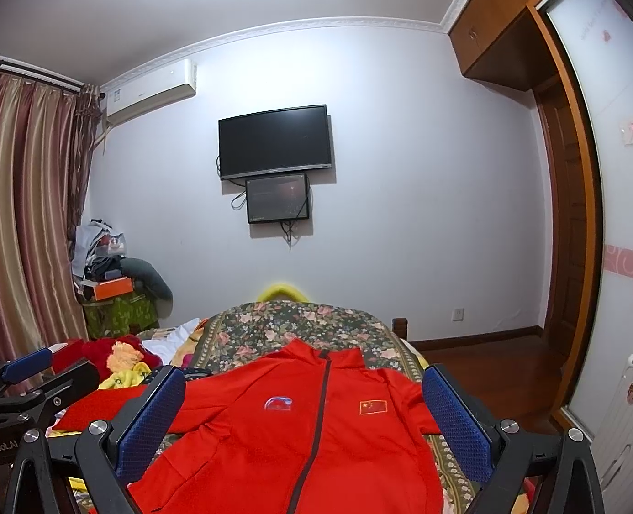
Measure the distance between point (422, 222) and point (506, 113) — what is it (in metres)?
1.230

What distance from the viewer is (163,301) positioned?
196.2 centimetres

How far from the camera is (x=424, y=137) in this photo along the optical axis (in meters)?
1.710

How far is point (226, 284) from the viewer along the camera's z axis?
1921mm

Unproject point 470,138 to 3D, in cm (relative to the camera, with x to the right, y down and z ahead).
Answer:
(111.5, -88.3, 168.2)

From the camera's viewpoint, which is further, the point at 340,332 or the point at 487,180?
the point at 487,180

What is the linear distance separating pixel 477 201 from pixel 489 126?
2.042 ft

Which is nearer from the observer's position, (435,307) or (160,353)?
(160,353)

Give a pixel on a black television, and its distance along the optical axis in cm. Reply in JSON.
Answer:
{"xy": [276, 142], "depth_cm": 171.2}

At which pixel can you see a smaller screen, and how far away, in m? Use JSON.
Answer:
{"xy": [278, 199], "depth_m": 1.748}

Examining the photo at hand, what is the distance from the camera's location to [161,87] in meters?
1.622

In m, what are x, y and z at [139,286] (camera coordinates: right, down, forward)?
(-1.245, 0.184, 1.693)

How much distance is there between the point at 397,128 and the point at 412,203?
0.527m

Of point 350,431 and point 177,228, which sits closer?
point 350,431

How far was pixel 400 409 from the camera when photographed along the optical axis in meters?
0.475

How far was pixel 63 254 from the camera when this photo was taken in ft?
4.790

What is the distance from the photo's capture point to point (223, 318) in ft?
3.516

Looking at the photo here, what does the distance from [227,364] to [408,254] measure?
138.6cm

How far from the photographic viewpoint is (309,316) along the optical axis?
107.5 centimetres
